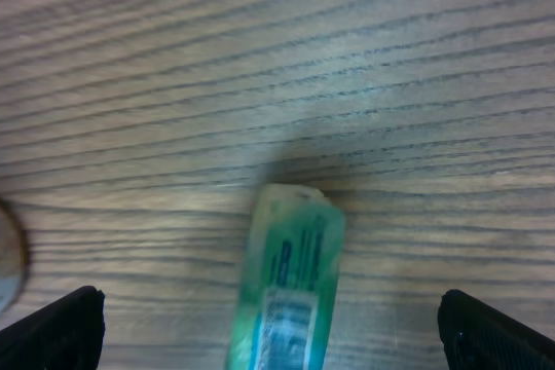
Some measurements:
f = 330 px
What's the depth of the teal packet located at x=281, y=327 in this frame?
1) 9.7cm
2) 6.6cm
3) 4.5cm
1)
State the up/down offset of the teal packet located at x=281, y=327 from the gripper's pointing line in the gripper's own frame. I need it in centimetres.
0.8cm down
